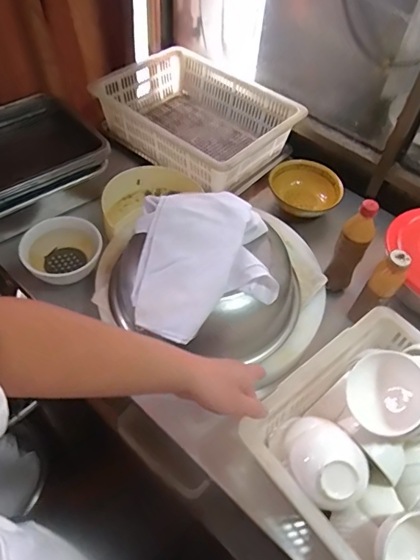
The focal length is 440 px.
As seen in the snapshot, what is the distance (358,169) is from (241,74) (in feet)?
2.292

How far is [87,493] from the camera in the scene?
1342 mm

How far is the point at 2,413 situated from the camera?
38.4 cm

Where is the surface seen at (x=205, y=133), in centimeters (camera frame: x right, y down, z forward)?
(-1.2, -42.2, 126.6)

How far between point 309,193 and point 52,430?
114.0cm

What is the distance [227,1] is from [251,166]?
59.6cm

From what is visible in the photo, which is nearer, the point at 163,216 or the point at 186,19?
the point at 163,216

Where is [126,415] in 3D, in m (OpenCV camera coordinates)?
(-0.210, 0.341, 1.105)

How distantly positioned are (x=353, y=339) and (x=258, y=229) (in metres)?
0.258

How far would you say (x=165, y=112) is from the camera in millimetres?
1372

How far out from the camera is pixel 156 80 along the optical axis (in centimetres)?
135.5

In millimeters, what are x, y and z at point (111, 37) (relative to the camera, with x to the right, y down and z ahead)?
(-338, -829, 1504)

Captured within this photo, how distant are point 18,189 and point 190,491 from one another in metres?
0.772

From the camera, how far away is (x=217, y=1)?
136.8cm

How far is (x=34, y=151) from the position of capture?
1.073 m

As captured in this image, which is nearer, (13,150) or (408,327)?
(408,327)

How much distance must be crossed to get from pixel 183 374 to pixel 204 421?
0.943 ft

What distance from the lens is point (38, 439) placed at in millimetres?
1489

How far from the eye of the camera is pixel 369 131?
1287 mm

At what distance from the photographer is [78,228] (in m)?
0.967

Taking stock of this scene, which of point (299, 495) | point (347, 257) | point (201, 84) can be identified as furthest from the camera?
point (201, 84)

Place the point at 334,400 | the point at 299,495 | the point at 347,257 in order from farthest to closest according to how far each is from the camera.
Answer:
the point at 347,257 → the point at 334,400 → the point at 299,495

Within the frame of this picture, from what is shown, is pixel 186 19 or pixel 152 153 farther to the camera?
pixel 186 19
